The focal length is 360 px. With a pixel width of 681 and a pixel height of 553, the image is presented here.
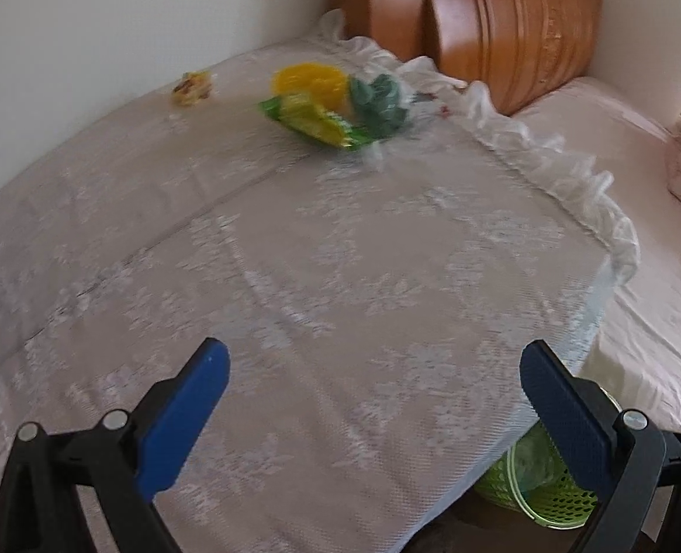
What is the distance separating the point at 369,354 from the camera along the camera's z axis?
0.248m

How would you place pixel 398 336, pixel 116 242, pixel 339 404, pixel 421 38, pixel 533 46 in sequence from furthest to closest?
pixel 533 46 → pixel 421 38 → pixel 116 242 → pixel 398 336 → pixel 339 404

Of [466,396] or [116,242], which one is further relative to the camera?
[116,242]

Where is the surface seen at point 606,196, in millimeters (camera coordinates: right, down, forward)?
(313, -90, 334)

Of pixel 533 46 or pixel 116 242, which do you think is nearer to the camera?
pixel 116 242

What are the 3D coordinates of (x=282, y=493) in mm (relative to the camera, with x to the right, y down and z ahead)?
(-39, 138, 197)

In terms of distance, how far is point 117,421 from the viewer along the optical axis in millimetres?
69

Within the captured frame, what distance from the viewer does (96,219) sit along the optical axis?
302 mm

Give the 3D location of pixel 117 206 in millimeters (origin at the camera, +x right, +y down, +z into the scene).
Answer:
(-229, -65, 310)

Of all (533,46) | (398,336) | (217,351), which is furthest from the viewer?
(533,46)

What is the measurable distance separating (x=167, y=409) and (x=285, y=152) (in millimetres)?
316

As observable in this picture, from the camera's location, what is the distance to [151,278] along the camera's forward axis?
0.272 m

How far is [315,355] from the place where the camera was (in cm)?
24.7

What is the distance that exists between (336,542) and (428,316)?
17.5 centimetres

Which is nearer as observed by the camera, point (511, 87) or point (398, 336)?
point (398, 336)

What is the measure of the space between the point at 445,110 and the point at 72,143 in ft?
1.639

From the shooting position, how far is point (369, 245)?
11.65 inches

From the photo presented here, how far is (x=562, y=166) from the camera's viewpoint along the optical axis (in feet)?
1.125

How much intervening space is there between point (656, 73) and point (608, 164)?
841mm

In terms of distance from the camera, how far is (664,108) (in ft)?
3.388

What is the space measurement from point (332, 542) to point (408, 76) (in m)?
0.513

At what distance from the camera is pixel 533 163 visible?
1.156 feet

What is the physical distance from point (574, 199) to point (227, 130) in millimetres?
395
